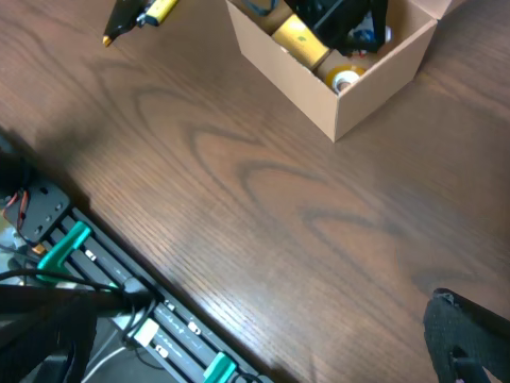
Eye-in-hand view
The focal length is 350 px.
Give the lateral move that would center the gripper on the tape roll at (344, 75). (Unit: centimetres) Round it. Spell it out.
right by eleven centimetres

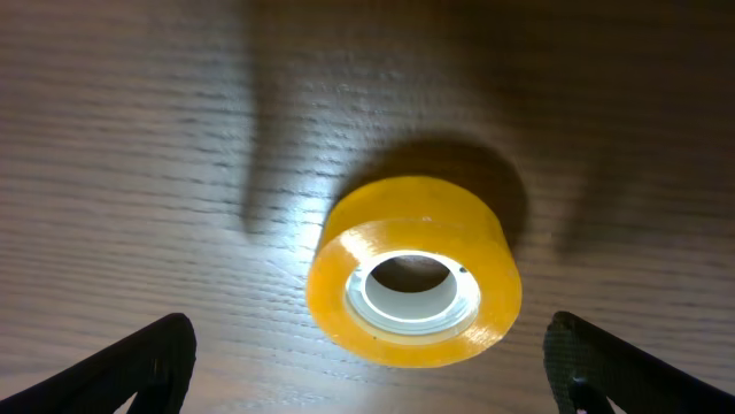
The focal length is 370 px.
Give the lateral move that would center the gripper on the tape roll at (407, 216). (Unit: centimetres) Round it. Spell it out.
right by one centimetre

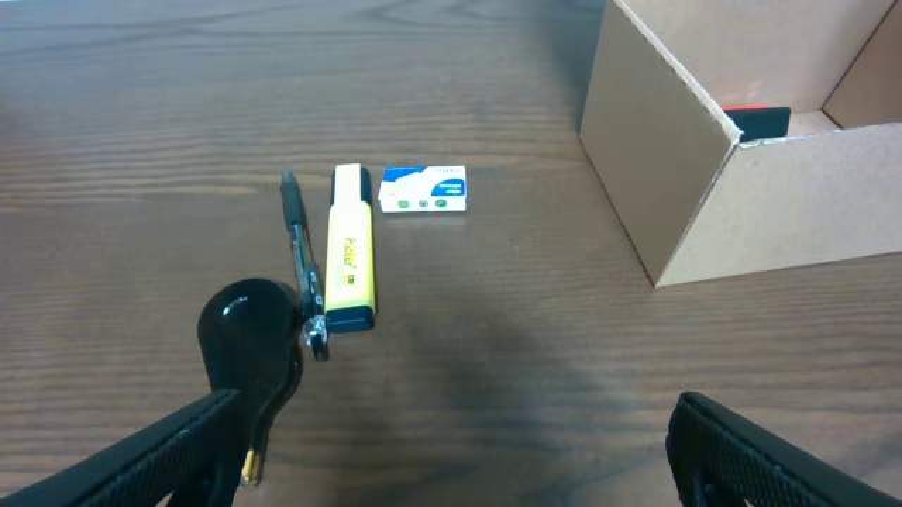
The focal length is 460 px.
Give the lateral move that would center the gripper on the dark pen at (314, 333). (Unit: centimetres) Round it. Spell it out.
left by seven centimetres

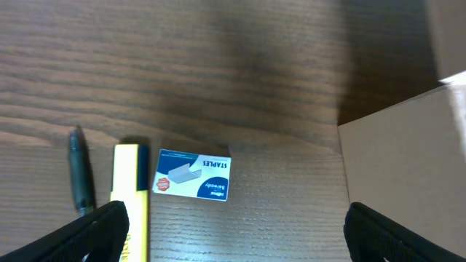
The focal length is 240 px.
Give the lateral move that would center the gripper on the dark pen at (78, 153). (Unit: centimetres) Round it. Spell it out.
left by eleven centimetres

